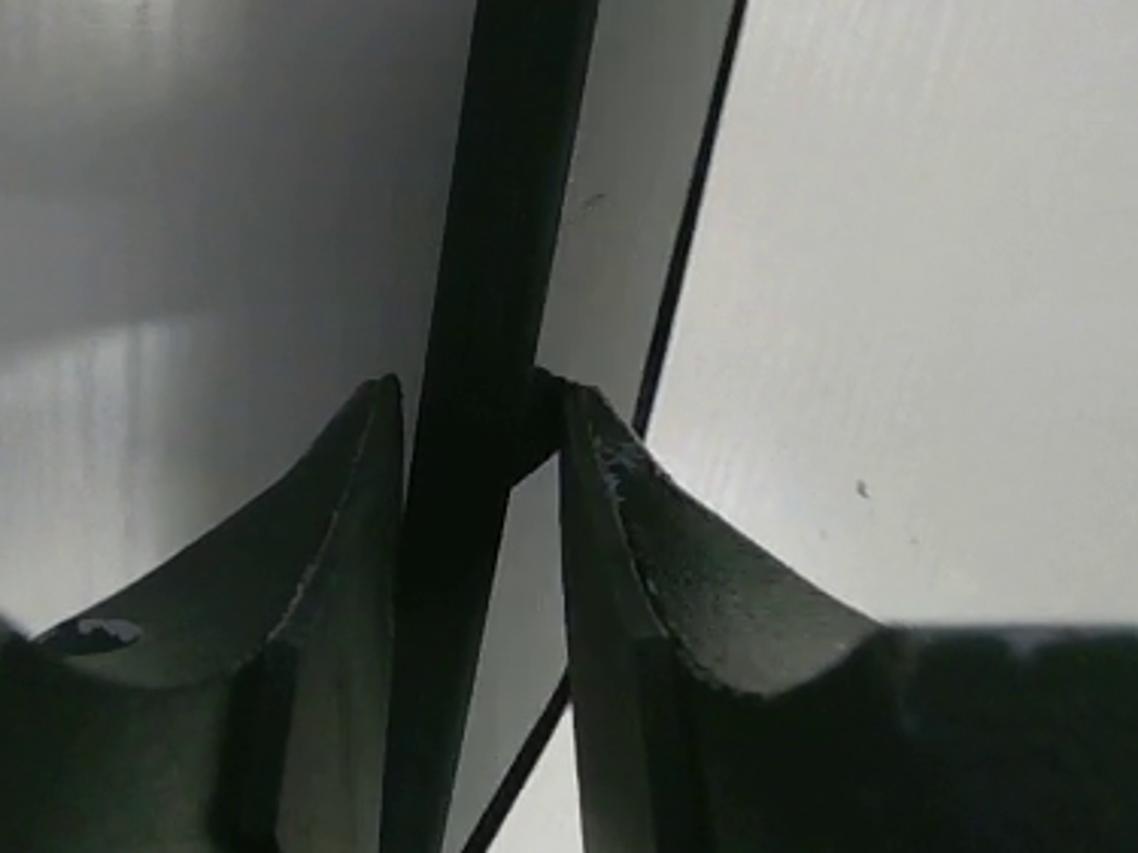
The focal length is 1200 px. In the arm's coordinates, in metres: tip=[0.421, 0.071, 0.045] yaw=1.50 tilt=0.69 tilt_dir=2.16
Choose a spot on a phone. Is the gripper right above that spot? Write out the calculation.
Phone: at (587, 104)
Going straight down, the gripper lands at: (369, 311)
Offset right in the picture: about 0.008 m
Offset up in the picture: about 0.042 m
Picture right, in the arm's axes = (cos(yaw), sin(yaw)) = (cos(1.50), sin(1.50)) = (0.071, 0.997)
Picture up, in the arm's axes = (-sin(yaw), cos(yaw)) = (-0.997, 0.071)
Move = offset right * picture right + offset up * picture up = 0.008 * (0.071, 0.997) + 0.042 * (-0.997, 0.071) = (-0.041, 0.011) m
Goal = tip + move = (0.421, 0.071) + (-0.041, 0.011) = (0.380, 0.082) m
Length of the move = sqrt((-0.041)^2 + 0.011^2) = 0.042 m
Lined up (within 0.02 m)? 0.042 >= 0.02, so no
